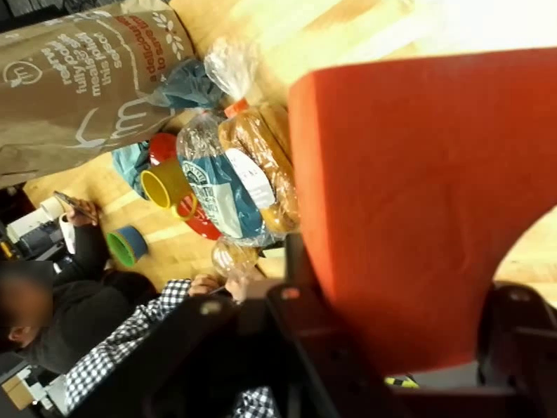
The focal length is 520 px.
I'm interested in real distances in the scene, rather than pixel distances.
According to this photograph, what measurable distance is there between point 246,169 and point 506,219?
65.0cm

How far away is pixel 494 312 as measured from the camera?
120 millimetres

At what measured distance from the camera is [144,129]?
0.91 meters

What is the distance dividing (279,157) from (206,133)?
15.1 cm

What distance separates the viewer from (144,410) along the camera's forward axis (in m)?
0.09

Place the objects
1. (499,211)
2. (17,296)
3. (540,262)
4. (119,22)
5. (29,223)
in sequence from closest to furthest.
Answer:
1. (499,211)
2. (540,262)
3. (119,22)
4. (17,296)
5. (29,223)

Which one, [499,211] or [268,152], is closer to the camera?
[499,211]

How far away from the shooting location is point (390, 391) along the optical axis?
0.09 metres

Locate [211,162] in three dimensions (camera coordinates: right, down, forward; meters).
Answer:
(-0.109, -0.075, 0.829)

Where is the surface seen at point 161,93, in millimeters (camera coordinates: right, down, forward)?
(-178, -176, 783)

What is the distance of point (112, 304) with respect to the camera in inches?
62.61

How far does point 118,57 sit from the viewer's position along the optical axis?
769 mm

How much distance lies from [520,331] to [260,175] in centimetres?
65.9

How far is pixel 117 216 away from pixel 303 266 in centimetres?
156.2

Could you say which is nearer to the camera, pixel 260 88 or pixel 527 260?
pixel 527 260

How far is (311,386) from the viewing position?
0.09 meters

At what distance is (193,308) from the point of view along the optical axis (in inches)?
4.52

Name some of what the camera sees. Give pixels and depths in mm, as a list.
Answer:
- red block [428, 171]: 121 mm
- brown paper bag [55, 93]: 724 mm
- yellow mug [167, 183]: 982 mm
- green-blue cup [127, 246]: 1526 mm
